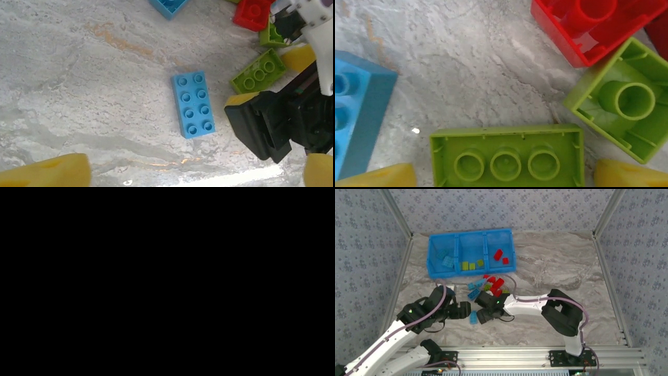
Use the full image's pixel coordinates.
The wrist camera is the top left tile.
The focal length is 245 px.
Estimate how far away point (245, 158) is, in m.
0.27
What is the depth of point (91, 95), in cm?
23.8
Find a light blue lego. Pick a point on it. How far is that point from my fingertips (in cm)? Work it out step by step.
Where the fingertips would meet: pixel (196, 167), depth ~ 9.3 cm
Light blue lego: pixel (193, 104), depth ~ 24.2 cm
Forward = object depth - fingertip depth = 24.2 - 9.3 = 14.9 cm
Right of the fingertips ~ -0.1 cm
Down from the fingertips ~ -0.6 cm
Straight-line distance = sqrt(forward**2 + right**2 + down**2) = sqrt(14.9**2 + (-0.1)**2 + (-0.6)**2) = 14.9 cm
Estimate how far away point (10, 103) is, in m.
0.22
